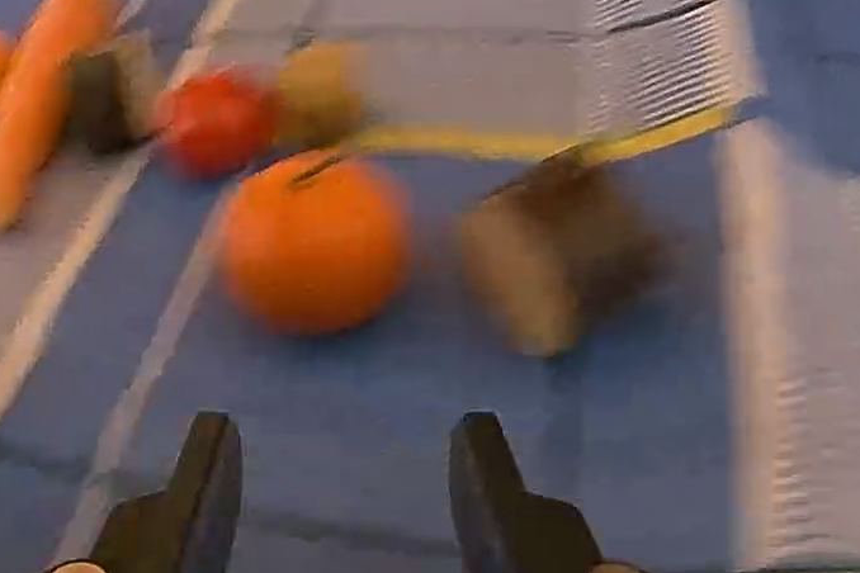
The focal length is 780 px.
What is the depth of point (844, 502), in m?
0.11
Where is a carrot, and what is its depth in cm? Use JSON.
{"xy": [26, 122], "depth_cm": 22.7}
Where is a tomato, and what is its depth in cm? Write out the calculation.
Pixel: (216, 122)
Endpoints: (159, 123), (274, 123)
Span in the image = 274 - 159 = 115 px
Physical span: about 3.2 cm
Distance = focal length * physical span / span in the image = 780 * 3.2 / 115 = 21.7 cm
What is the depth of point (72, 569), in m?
0.08
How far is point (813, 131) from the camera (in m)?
0.18
